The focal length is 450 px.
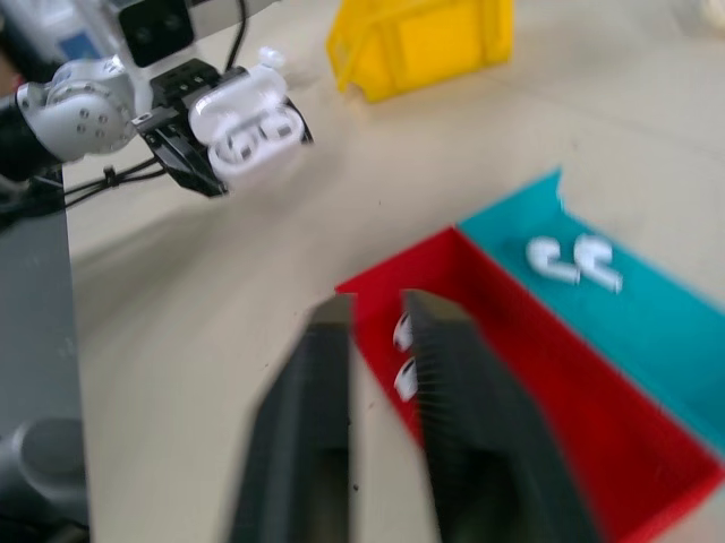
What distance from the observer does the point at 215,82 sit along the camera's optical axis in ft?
0.895

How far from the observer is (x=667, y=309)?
217mm

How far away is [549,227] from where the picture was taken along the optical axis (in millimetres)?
273

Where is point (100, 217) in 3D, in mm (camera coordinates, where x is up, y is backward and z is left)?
(50, -416, 241)

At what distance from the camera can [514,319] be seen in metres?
0.230

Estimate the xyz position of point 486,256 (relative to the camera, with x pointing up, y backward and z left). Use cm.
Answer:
(0.7, -22.6, -6.5)

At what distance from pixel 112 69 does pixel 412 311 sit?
343 millimetres

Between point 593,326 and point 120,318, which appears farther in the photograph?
point 120,318

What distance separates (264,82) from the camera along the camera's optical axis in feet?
0.737

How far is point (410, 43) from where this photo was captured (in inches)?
15.93

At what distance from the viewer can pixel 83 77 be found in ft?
1.059

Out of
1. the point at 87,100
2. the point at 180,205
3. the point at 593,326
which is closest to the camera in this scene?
the point at 593,326

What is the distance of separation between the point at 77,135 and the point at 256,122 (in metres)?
0.188

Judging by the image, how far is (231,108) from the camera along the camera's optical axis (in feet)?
0.721

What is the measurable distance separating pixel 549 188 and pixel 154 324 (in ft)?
0.894

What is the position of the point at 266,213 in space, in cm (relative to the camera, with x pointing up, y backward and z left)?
(4.6, -35.8, 7.3)

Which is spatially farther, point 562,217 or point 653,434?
point 562,217

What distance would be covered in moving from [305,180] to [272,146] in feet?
0.481

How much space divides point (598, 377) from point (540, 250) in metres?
0.087

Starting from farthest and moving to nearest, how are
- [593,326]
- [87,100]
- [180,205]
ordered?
[180,205]
[87,100]
[593,326]

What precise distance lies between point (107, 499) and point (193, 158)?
182 millimetres

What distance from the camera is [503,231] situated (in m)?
0.266

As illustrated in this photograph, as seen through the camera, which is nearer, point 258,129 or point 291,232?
point 258,129
